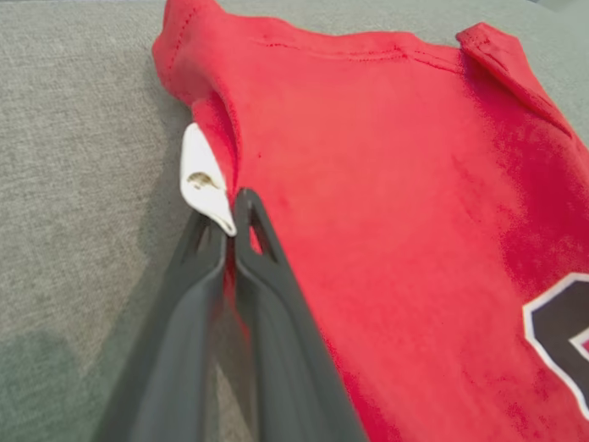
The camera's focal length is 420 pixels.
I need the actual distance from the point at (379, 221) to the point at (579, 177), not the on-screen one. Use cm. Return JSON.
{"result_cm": 12.8}
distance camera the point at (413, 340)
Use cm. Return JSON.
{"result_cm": 16.2}
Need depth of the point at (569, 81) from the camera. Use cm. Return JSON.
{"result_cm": 37.4}
